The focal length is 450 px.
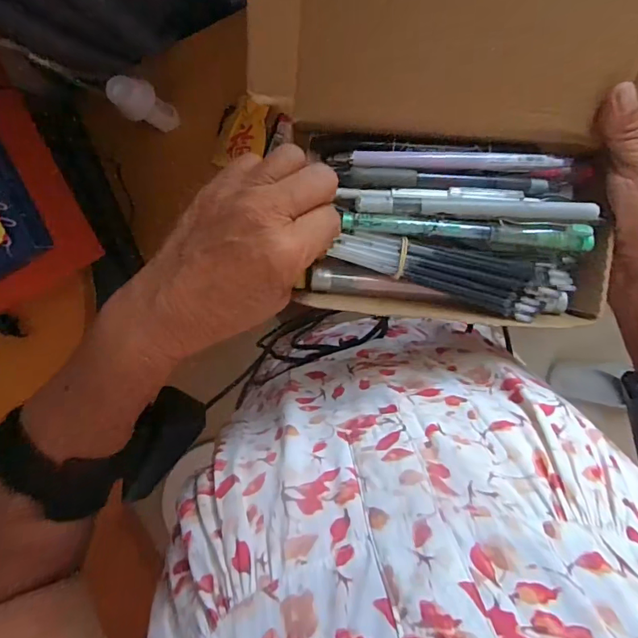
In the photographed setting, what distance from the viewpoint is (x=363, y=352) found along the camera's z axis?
367 millimetres

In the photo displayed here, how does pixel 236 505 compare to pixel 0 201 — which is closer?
pixel 236 505

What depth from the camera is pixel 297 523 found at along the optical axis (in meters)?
0.231

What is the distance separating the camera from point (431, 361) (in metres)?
0.335

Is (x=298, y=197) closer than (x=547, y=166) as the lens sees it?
Yes

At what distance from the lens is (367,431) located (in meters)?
0.271

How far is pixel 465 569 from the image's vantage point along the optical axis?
20.3 centimetres

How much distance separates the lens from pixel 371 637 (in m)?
0.190

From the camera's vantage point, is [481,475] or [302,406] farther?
[302,406]

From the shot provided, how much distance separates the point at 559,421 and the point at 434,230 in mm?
121

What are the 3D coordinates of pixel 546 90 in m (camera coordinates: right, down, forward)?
(0.134, -0.136, 0.250)

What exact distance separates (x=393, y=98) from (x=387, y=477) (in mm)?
216

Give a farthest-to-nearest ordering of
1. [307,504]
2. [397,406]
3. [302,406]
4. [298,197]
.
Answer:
1. [302,406]
2. [397,406]
3. [307,504]
4. [298,197]

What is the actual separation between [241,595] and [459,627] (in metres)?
0.088

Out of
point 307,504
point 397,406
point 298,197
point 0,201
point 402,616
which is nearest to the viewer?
point 402,616

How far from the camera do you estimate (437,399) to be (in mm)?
285

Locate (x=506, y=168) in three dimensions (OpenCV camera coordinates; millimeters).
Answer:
(112, -93, 262)

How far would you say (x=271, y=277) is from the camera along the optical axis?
0.685ft

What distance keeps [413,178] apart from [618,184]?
0.115 metres

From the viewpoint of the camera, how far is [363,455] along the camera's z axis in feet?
0.841

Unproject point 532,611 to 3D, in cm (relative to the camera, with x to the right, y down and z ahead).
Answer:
(7.9, 10.5, 19.3)

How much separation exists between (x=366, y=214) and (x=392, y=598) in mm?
181

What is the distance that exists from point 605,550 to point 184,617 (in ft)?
0.598
